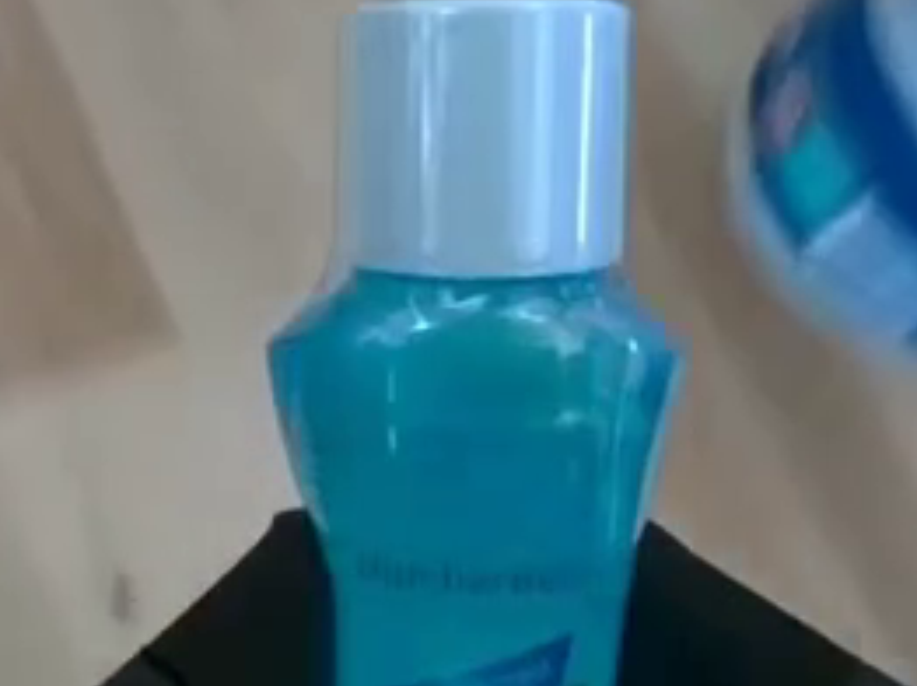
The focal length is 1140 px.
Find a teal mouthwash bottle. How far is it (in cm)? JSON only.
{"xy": [449, 624], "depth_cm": 8.9}
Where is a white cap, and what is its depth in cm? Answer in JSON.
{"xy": [488, 113], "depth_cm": 8.6}
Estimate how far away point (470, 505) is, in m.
0.087
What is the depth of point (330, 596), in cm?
9.2
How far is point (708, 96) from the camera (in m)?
0.327
